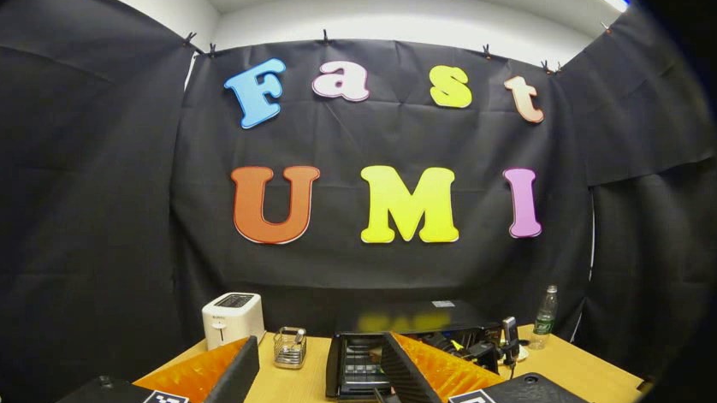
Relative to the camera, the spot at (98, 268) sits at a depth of 50.8cm.
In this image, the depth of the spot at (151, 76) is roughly 71.6cm.
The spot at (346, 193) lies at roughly 91.9cm from the camera.
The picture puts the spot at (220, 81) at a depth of 101.4cm.
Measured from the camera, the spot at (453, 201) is 93.7cm away.
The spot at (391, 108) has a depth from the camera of 100.8cm.
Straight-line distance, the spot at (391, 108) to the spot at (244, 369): 105.5cm.
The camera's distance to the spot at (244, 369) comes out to 10.1cm.
